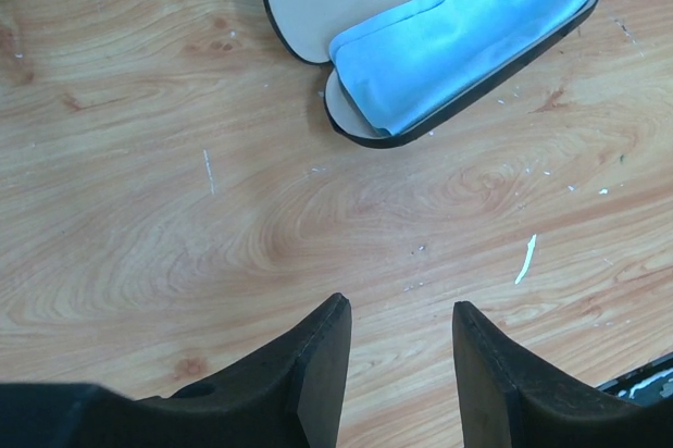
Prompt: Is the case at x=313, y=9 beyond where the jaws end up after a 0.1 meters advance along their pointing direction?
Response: yep

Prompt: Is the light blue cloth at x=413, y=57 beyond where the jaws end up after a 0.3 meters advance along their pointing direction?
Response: nope

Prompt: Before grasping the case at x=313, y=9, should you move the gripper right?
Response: nope

